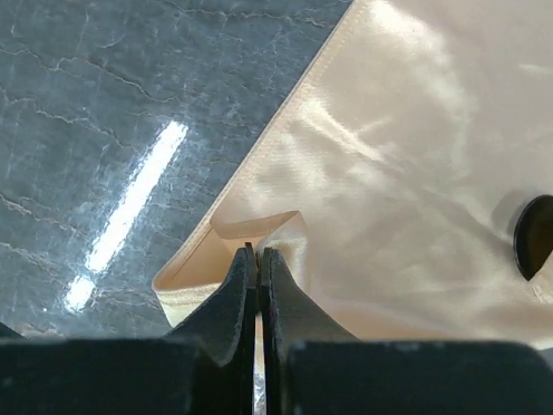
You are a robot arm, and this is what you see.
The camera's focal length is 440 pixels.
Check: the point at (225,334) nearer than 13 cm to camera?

Yes

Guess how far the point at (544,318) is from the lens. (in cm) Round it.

About 26 cm

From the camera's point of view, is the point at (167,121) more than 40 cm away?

No

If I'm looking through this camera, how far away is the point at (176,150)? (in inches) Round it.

About 10 in

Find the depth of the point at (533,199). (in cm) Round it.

About 25 cm

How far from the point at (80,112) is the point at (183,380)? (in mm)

About 247 mm

